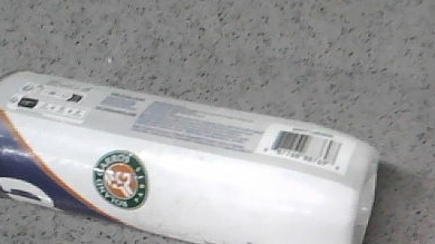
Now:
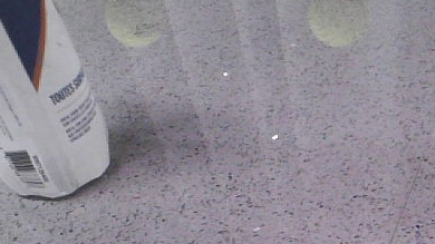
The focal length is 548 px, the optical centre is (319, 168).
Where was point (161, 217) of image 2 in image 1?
out of view
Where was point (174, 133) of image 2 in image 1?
hidden
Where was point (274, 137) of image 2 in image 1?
hidden
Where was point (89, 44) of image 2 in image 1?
out of view
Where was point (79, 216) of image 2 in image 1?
out of view
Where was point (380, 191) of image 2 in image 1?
out of view
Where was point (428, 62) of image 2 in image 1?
out of view
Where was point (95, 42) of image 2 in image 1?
out of view
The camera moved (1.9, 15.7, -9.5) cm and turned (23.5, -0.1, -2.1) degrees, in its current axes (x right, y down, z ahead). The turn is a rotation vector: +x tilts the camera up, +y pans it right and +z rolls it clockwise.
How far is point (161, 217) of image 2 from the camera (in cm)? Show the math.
Match in image 1: out of view, so can't triangulate
Depth by eye ≈ 34.0 cm
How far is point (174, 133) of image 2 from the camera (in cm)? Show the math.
Match in image 1: hidden, so can't triangulate
Depth by eye ≈ 41.0 cm
